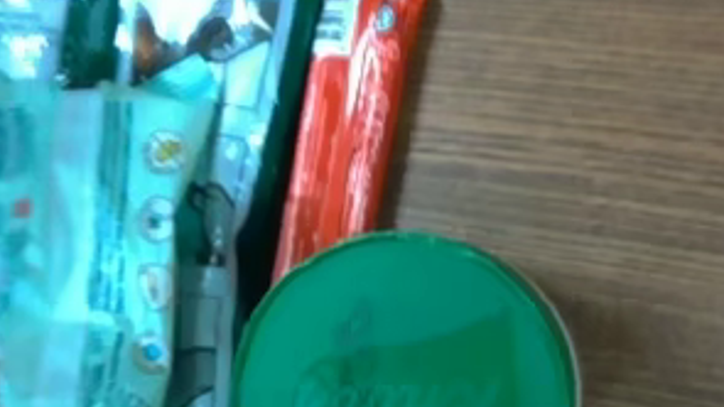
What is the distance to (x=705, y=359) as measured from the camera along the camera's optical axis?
0.683ft

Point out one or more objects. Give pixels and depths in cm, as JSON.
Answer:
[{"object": "red packet", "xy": [342, 101], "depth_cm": 23.8}, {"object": "green round can", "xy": [406, 403], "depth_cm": 14.7}]

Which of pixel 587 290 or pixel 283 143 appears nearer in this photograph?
pixel 587 290

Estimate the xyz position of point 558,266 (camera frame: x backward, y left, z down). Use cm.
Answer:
(-22.3, -5.6, 1.8)

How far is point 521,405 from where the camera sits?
140 millimetres

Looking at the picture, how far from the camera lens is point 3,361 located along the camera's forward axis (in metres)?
0.216

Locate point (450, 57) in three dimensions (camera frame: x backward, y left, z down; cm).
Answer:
(-24.1, -2.7, -4.3)

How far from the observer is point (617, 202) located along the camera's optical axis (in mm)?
221

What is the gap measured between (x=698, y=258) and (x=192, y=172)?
0.477 ft

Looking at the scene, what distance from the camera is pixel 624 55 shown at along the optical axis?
0.227 m

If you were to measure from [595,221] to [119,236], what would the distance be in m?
0.132

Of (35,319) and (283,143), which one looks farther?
(283,143)

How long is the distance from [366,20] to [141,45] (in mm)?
73

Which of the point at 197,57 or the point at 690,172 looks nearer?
the point at 690,172

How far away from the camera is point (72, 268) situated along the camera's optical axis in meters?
0.223

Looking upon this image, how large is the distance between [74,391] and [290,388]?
0.092 m

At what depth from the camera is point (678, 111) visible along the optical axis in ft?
0.722

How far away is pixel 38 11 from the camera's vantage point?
26.7 cm
